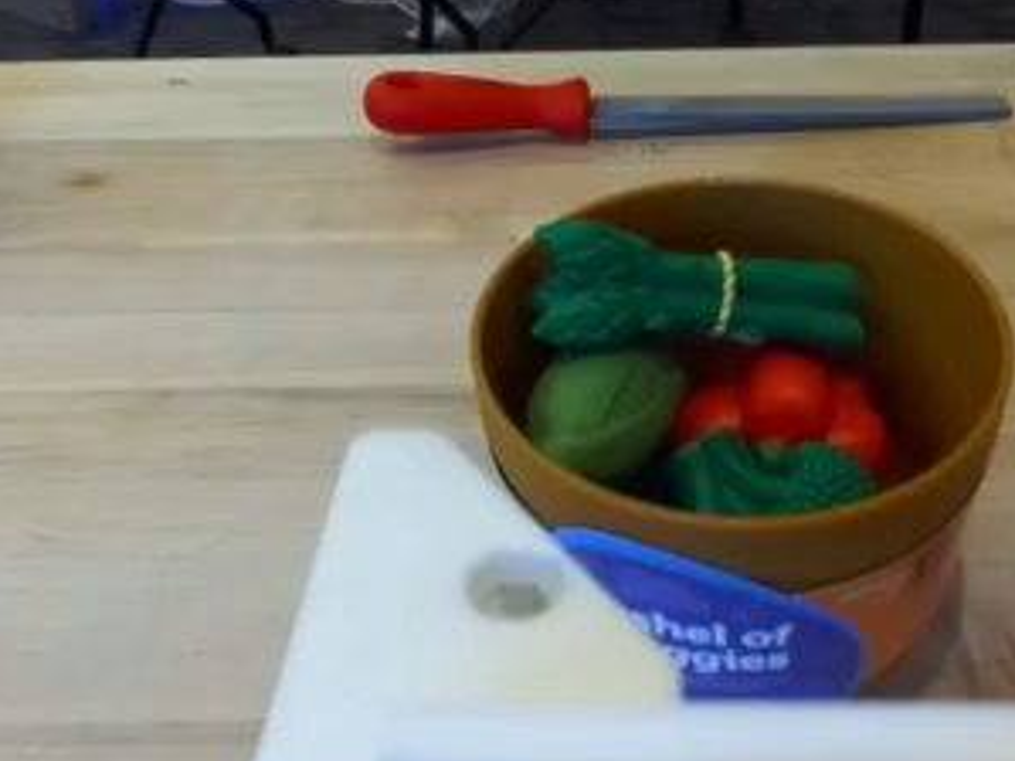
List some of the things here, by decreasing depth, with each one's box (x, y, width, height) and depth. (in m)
1. brown bowl: [472, 180, 543, 432]; 0.348 m
2. red toy tomato: [672, 350, 217, 126]; 0.337 m
3. green toy broccoli: [669, 431, 207, 85]; 0.318 m
4. green toy avocado: [526, 350, 160, 132]; 0.315 m

